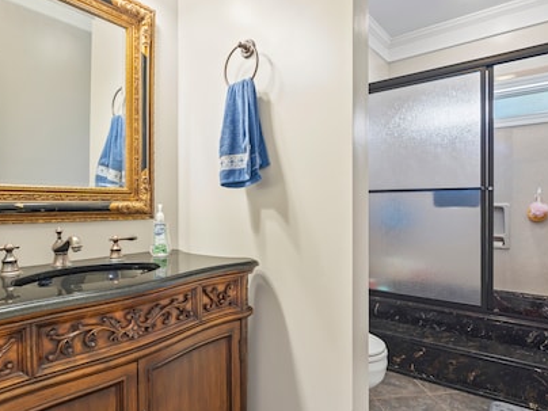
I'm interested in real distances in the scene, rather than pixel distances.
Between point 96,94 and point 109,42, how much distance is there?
0.73 feet

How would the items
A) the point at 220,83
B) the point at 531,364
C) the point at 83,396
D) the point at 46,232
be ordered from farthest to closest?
the point at 531,364 > the point at 220,83 > the point at 46,232 > the point at 83,396

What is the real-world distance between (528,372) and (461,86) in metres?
2.02

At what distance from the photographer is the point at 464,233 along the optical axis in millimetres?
2880

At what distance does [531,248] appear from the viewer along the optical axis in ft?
10.2

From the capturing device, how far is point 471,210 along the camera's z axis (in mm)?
2848

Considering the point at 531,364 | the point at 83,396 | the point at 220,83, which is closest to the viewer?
the point at 83,396

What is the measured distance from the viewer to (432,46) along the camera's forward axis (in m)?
3.36

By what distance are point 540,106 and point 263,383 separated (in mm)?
3129

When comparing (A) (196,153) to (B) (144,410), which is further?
(A) (196,153)

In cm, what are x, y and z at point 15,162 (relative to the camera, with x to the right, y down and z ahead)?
(-87, -15, 119)

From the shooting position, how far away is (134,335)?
951mm

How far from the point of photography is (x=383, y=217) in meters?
3.31

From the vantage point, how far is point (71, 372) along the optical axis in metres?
0.81

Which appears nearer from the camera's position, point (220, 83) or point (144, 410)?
point (144, 410)

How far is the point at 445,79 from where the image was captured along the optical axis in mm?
2924

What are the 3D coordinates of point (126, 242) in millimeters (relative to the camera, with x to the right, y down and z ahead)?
(-622, 155, 1509)

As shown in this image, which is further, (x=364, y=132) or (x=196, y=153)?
(x=196, y=153)

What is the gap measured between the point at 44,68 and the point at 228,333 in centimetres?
114

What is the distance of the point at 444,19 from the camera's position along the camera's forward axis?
3177mm

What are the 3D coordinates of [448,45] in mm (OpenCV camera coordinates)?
(1537, -1416, 3286)

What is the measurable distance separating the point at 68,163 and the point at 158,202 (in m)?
0.41

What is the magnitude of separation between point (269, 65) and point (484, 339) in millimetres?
2376
